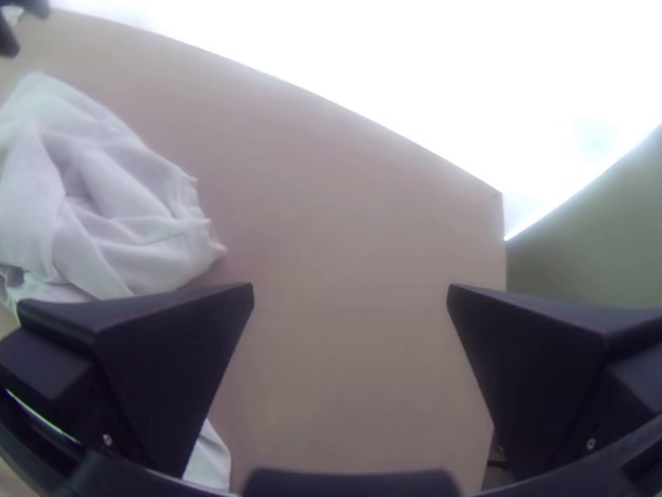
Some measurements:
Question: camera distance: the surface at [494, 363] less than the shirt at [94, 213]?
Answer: Yep

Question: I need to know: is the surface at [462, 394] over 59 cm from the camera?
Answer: Nope

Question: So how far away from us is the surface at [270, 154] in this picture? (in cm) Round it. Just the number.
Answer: 38

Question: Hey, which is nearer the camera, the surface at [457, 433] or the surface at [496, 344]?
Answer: surface at [496, 344]

